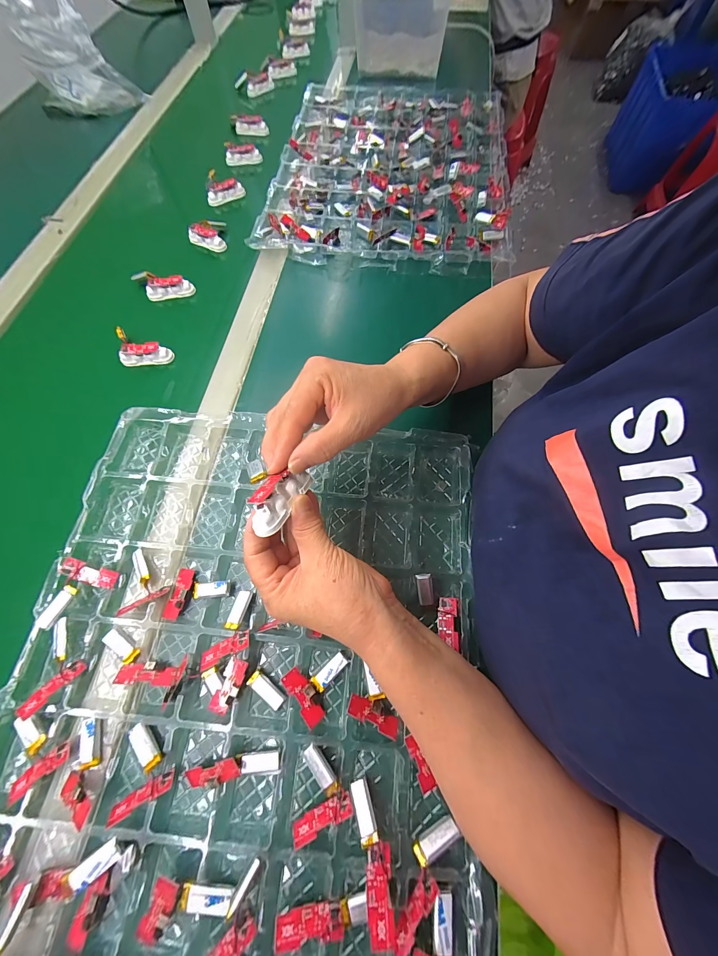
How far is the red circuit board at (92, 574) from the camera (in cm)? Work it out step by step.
Opposite edges: (58, 565), (118, 583)
Real span ~ 5.6 cm
Span in pixels = sqrt((118 - 58)**2 + (583 - 565)**2) = 63 px
Focal length ~ 320 px
Distance = focal length * real span / span in pixels = 320 * 5.6 / 63 = 28.4 cm
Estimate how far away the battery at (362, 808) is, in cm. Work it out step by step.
Opposite edges: (357, 779), (371, 846)
Real span ~ 4.9 cm
Span in pixels = sqrt((371 - 357)**2 + (846 - 779)**2) = 68 px
Distance = focal length * real span / span in pixels = 320 * 4.9 / 68 = 23.1 cm
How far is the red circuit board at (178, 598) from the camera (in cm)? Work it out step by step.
Opposite edges: (190, 568), (169, 621)
Real span ~ 5.1 cm
Span in pixels = sqrt((190 - 169)**2 + (621 - 568)**2) = 57 px
Distance = focal length * real span / span in pixels = 320 * 5.1 / 57 = 28.6 cm
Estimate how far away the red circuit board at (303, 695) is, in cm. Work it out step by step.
Opposite edges: (288, 671), (320, 722)
Real span ~ 4.9 cm
Span in pixels = sqrt((320 - 288)**2 + (722 - 671)**2) = 60 px
Distance = focal length * real span / span in pixels = 320 * 4.9 / 60 = 26.1 cm
